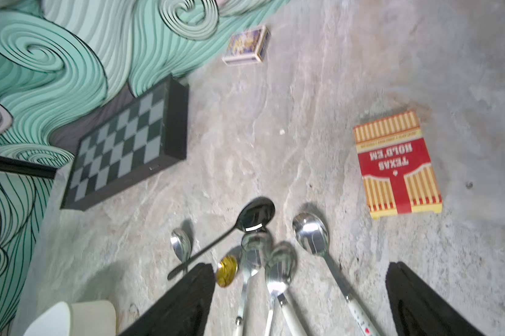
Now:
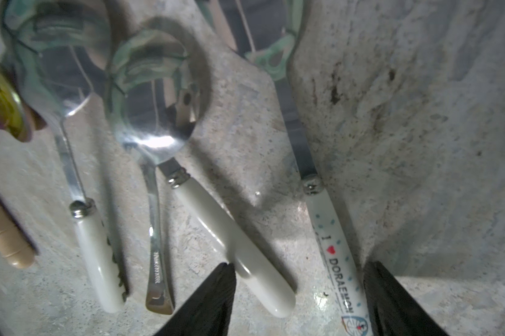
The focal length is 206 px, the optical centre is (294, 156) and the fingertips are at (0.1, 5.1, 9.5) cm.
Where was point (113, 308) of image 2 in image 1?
out of view
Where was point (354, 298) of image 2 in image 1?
out of view
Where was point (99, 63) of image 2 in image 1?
[263, 256]
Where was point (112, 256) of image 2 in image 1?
out of view
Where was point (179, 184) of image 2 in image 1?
[284, 305]
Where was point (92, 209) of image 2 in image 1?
[242, 322]
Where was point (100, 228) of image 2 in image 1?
[241, 334]
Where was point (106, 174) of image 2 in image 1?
[248, 306]
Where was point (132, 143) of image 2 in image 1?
[271, 285]
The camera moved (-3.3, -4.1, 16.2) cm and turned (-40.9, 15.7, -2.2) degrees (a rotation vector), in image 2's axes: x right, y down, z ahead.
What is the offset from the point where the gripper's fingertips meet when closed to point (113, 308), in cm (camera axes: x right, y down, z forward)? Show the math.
Match in image 1: out of view, so can't triangulate
Depth by eye ≈ 13.3 cm
Right of the camera ≈ -11.8 cm
Down from the camera ≈ 9.2 cm
Offset = (right, down, depth) - fingertips = (-11.8, 9.2, 13.3) - (0.1, 5.1, 9.5) = (-11.9, 4.1, 3.8) cm
Would the fingertips close on that exact spot? no
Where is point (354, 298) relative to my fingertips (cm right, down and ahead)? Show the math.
Match in image 1: out of view, so can't triangulate
Depth by eye ≈ 9.6 cm
Right of the camera ≈ 2.8 cm
Down from the camera ≈ 6.2 cm
Offset = (right, down, depth) - fingertips = (2.8, 6.2, 9.6) - (0.1, 5.1, 9.5) = (2.7, 1.1, 0.1) cm
Would the fingertips close on that exact spot? maybe
